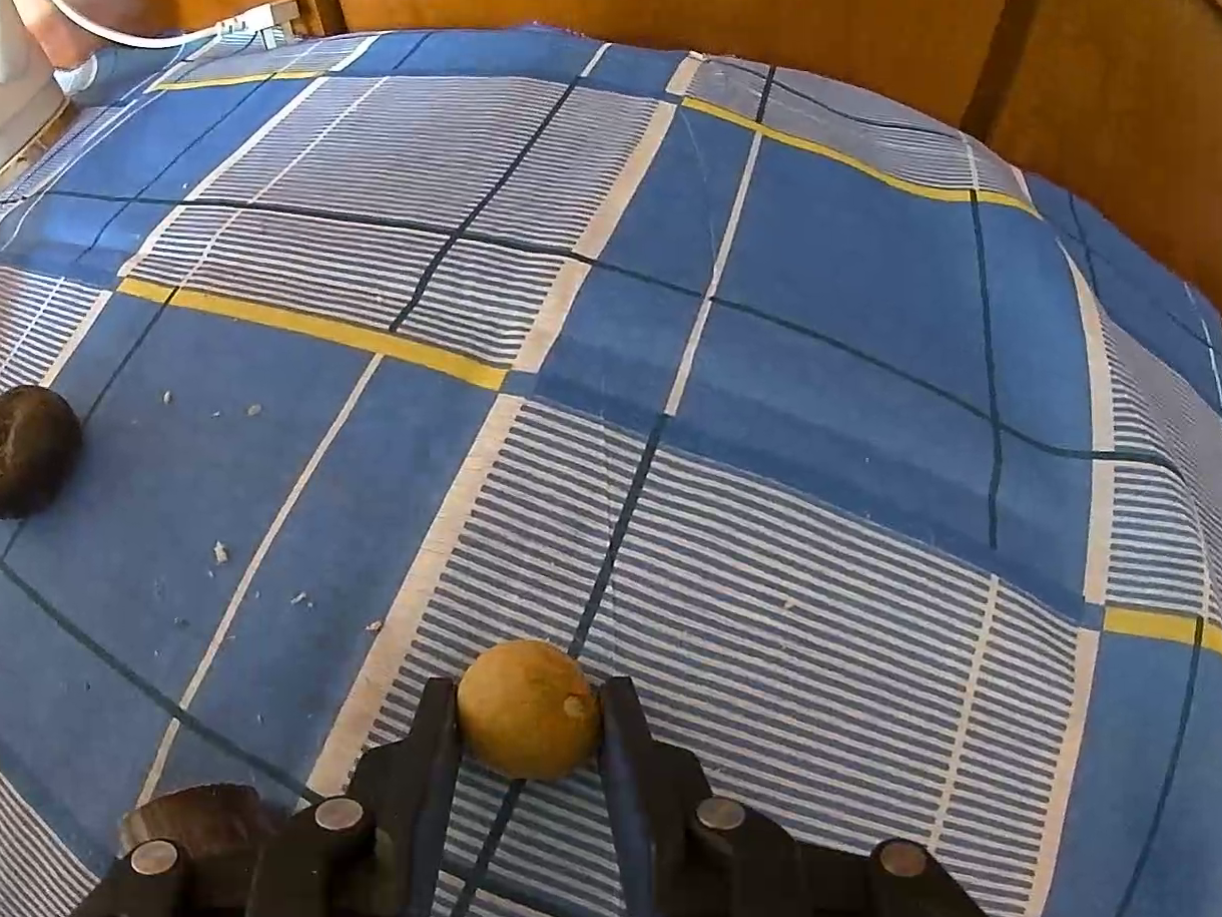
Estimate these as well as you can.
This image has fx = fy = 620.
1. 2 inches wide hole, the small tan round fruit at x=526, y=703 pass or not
yes
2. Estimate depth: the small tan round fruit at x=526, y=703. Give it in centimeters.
10.5 centimeters
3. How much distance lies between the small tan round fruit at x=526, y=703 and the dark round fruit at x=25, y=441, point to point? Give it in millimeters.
166 millimeters
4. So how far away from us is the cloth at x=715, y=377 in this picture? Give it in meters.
0.150 meters
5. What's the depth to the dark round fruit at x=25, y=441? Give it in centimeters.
13.9 centimeters
